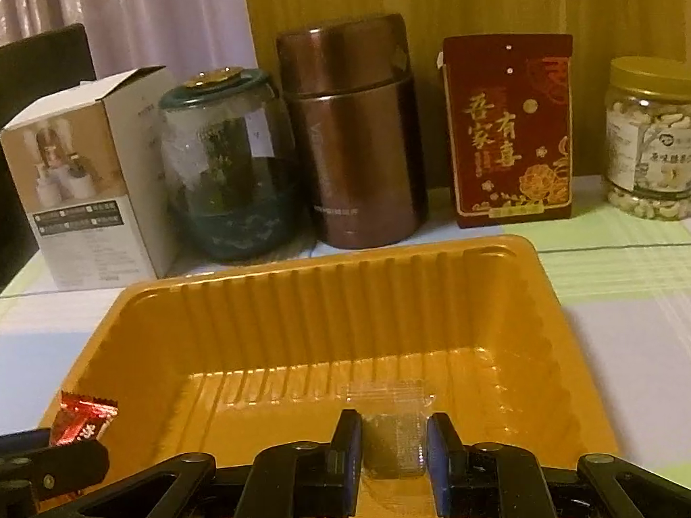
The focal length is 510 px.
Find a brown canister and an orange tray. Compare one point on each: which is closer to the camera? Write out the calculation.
Brown canister: pixel (348, 81), depth ≈ 36.5 cm
Orange tray: pixel (243, 361), depth ≈ 32.8 cm
Depths: 32.8 < 36.5
Answer: orange tray
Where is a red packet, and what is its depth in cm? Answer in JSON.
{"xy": [505, 84], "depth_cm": 36.7}
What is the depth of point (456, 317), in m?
0.307
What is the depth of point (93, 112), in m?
0.335
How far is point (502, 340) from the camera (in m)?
0.291
